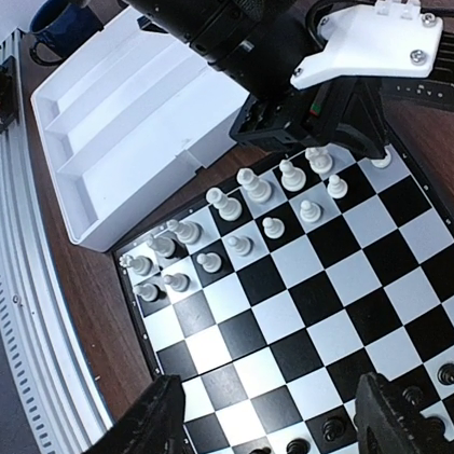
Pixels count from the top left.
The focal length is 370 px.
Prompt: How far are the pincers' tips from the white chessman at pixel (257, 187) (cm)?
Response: around 20.8 cm

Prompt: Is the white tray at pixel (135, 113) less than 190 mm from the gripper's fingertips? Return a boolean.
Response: false

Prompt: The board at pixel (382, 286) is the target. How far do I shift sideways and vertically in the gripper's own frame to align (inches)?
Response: right: 3.2 in and down: 2.7 in

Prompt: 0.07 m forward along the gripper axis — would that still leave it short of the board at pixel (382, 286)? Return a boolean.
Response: true

